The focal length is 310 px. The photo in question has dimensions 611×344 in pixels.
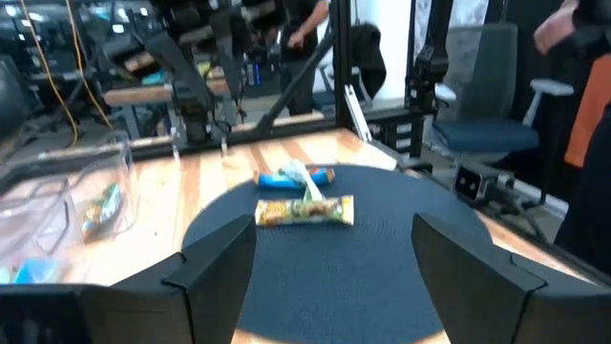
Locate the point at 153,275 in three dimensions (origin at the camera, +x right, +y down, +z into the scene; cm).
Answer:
(-3.2, 2.1, 6.3)

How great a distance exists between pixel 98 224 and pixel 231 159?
0.29m

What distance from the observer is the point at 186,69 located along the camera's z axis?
1.024 feet

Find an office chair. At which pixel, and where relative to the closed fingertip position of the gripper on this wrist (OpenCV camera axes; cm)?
[496, 114], offset (121.1, -41.2, 187.1)

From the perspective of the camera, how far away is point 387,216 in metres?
0.42

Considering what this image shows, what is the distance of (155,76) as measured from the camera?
0.36 metres

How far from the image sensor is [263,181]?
0.51 meters

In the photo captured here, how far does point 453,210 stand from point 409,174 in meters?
0.14

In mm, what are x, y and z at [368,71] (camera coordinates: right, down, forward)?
(525, -907, 2696)

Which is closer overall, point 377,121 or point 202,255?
point 202,255

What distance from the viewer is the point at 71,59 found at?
3.28 m

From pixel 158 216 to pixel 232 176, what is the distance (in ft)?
0.51

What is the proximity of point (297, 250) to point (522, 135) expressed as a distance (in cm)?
188.1

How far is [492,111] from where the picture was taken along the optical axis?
1984 mm

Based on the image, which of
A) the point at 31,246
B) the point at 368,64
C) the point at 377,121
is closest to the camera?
the point at 31,246

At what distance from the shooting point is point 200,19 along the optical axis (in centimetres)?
31.5

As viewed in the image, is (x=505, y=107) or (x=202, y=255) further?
(x=505, y=107)

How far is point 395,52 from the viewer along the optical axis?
3312 millimetres
